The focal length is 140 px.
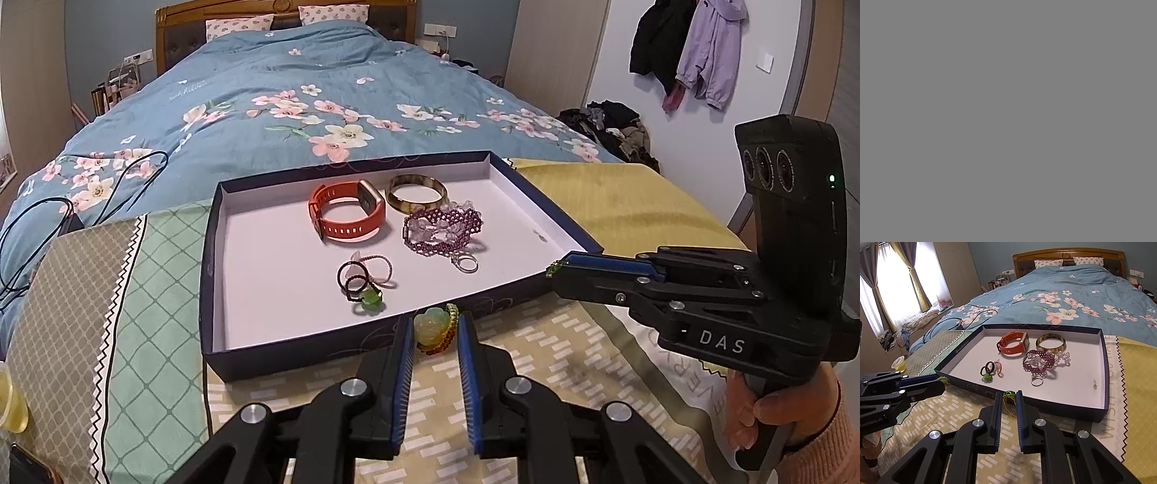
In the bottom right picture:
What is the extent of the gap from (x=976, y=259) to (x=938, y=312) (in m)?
1.385

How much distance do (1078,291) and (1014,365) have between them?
0.857m

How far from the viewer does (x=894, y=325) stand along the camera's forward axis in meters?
1.682

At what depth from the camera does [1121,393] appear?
6.09 inches

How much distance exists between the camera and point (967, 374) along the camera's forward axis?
0.269 metres

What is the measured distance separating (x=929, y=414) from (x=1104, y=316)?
70.3 centimetres

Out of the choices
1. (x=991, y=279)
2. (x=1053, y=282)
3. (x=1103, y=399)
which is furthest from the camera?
(x=991, y=279)

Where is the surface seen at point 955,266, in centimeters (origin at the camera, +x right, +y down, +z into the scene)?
(-99.1, -181.0, 205.3)

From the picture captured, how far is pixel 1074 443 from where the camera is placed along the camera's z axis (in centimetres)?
6.4

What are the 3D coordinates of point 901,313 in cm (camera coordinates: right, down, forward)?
(-184.4, -85.0, 178.6)

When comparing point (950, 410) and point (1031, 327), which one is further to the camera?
point (1031, 327)

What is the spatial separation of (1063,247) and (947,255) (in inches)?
77.76

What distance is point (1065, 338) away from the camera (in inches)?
11.06

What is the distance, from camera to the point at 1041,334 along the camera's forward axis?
30.7 cm

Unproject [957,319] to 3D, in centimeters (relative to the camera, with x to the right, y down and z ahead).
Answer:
(-35.0, -29.7, 88.6)

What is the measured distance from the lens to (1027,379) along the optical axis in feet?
0.737

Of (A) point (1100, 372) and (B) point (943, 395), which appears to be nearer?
(A) point (1100, 372)

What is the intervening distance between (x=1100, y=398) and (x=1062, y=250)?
2.249 m

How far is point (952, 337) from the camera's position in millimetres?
446

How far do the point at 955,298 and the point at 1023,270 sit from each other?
4.274 ft

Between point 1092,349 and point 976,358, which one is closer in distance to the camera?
point 1092,349

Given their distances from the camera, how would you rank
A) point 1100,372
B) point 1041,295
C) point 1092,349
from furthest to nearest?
point 1041,295, point 1092,349, point 1100,372

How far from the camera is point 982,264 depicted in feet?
7.618
